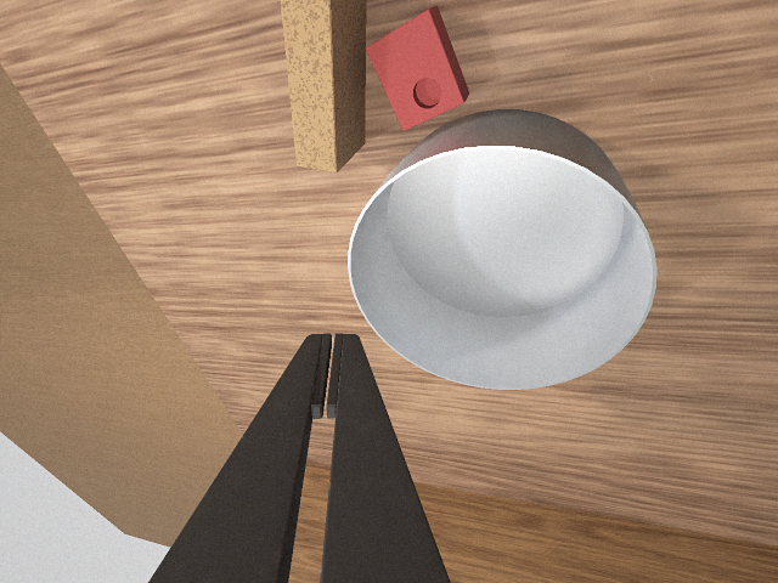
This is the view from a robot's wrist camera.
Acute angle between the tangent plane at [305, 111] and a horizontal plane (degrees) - 0 degrees
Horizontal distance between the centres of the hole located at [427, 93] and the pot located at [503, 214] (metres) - 0.137 metres
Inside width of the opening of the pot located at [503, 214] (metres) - 0.216 metres
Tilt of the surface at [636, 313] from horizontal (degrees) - 89 degrees
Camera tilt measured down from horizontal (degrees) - 49 degrees
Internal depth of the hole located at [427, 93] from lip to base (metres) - 0.009 metres
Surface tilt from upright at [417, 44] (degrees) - 90 degrees
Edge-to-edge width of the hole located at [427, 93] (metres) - 0.021 metres
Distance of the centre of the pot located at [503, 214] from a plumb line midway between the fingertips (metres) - 0.117 metres
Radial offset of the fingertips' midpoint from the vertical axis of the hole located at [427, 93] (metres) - 0.026 metres
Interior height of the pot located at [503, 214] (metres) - 0.094 metres
